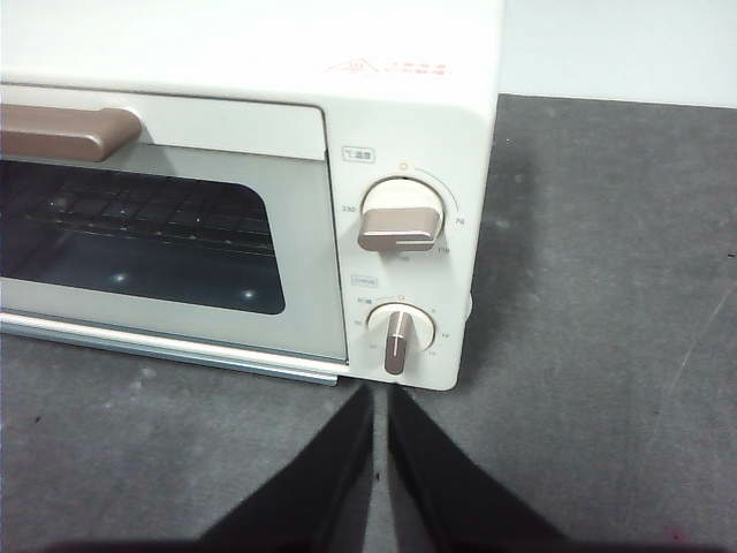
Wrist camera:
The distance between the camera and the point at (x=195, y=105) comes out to 0.21 metres.
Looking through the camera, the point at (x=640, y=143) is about 0.57 metres away.
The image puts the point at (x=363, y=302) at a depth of 0.27 metres.
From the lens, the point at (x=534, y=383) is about 0.34 metres away.
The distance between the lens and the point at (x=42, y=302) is 0.33 metres.
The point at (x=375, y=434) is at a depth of 0.32 metres.
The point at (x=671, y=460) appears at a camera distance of 0.30 metres.
